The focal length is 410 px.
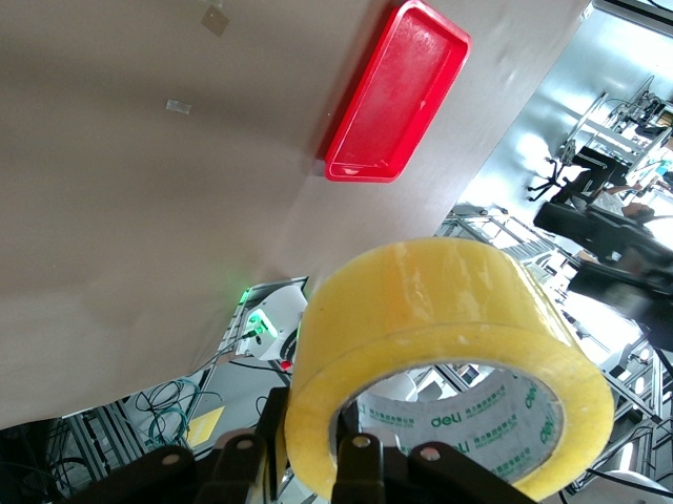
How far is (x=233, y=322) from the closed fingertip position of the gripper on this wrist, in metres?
0.839

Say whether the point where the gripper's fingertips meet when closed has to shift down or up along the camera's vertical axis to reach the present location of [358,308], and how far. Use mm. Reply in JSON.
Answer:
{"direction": "up", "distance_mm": 46}

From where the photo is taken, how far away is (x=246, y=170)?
0.677m

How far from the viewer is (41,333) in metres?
0.610

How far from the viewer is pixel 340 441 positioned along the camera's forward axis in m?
0.128

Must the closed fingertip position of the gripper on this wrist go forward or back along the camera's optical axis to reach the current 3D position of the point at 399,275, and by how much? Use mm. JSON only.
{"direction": "back", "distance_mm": 34}

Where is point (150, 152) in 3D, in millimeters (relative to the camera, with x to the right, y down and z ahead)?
(-251, -138, 539)

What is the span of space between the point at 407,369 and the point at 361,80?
67.8 centimetres

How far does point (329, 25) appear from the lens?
59.7cm

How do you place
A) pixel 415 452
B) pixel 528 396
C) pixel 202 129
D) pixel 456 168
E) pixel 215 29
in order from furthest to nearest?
pixel 456 168 > pixel 202 129 > pixel 215 29 > pixel 528 396 > pixel 415 452

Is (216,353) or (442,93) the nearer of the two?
(442,93)

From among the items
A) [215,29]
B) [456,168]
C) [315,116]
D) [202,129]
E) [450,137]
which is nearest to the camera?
[215,29]

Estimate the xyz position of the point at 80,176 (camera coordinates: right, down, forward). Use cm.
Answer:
(-31.9, -9.8, 49.7)

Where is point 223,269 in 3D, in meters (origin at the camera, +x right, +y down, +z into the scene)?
(-0.231, 0.025, 0.809)

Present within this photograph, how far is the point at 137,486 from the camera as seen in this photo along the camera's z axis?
0.321 ft

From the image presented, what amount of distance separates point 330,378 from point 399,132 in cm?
85.5

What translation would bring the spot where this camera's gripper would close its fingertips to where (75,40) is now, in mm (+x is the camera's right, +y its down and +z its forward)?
(-255, -279, 241)

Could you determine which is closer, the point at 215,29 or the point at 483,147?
the point at 215,29

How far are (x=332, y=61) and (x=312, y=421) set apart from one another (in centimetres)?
63.4

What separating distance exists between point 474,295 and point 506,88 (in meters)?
1.204

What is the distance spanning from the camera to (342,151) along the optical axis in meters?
0.813

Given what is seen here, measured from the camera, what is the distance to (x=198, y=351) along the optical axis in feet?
3.096

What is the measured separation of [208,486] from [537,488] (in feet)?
0.411

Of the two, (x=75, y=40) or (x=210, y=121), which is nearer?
(x=75, y=40)

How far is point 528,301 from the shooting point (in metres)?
0.122

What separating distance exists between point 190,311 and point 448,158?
0.815 meters

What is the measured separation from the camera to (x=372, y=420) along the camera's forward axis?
182 mm
